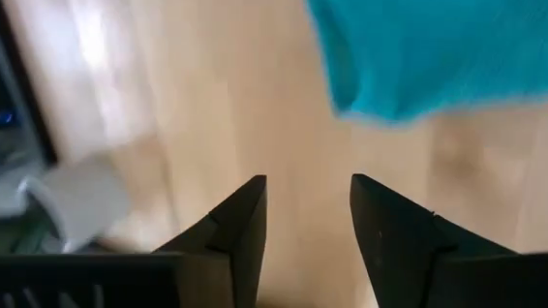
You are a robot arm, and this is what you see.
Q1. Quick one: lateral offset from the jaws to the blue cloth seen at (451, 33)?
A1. 6.8 cm to the right to line up with the blue cloth seen at (451, 33).

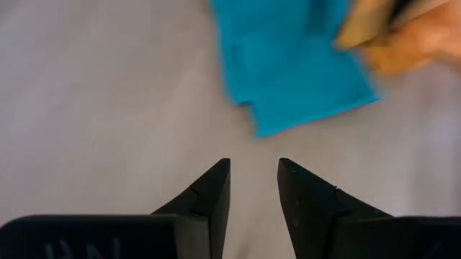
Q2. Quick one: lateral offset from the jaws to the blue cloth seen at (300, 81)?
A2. 5.4 cm to the right to line up with the blue cloth seen at (300, 81).

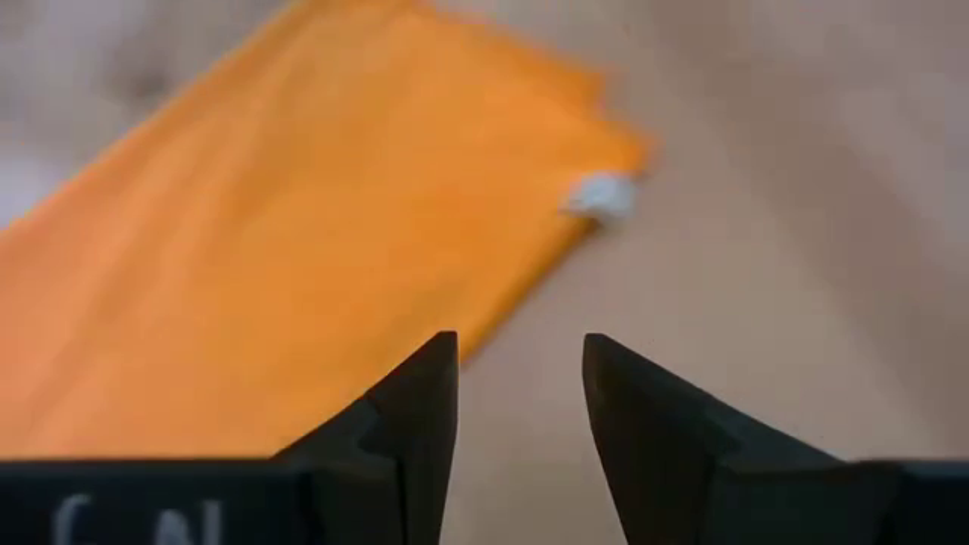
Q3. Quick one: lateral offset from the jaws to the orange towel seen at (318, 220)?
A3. 8.5 cm to the left to line up with the orange towel seen at (318, 220).

